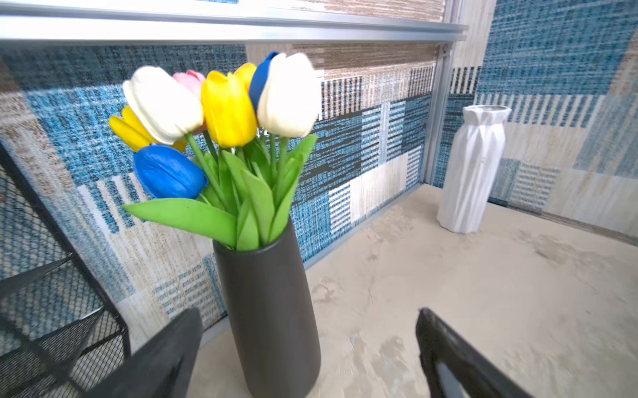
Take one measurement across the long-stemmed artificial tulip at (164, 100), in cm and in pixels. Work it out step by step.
Physical size ≈ 3.2 cm
Opposite edges: (139, 120), (183, 86)
Size in pixels = √((183 − 139)² + (120 − 86)²) = 56 px
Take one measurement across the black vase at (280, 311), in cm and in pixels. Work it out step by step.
Physical size ≈ 8.3 cm
Opposite edges: (230, 325), (311, 304)
Size in pixels = √((311 − 230)² + (325 − 304)²) = 84 px
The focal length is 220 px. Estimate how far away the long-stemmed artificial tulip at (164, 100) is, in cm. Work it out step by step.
Distance = focal length × physical size / size in pixels = 220 × 3.2 / 56 = 12.6 cm
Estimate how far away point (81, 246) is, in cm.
24.7
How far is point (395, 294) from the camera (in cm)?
37.7
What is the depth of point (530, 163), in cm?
54.7
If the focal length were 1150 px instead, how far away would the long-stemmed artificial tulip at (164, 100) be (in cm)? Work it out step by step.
Distance = focal length × physical size / size in pixels = 1150 × 3.2 / 56 = 65.7 cm
